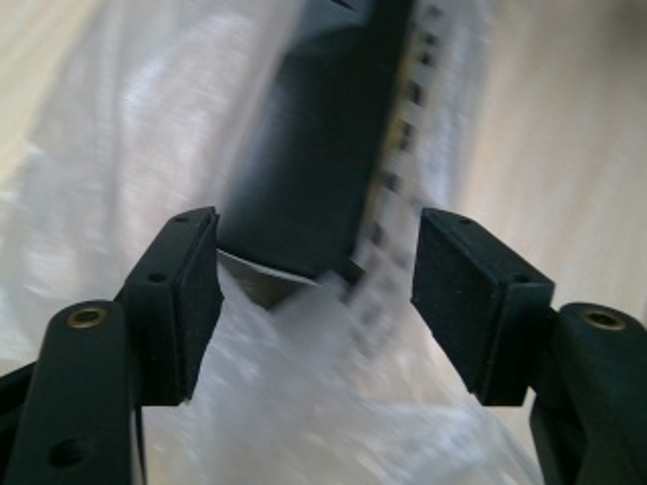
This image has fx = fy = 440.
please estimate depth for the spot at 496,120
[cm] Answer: Depth: 24.9 cm.
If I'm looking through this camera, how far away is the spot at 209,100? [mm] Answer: The spot at 209,100 sits about 223 mm away.
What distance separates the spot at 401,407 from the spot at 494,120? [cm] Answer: About 16.2 cm.
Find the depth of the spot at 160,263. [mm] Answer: 79 mm or so.
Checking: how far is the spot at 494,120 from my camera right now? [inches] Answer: About 9.8 in.
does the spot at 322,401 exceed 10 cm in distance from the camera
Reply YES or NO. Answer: YES.
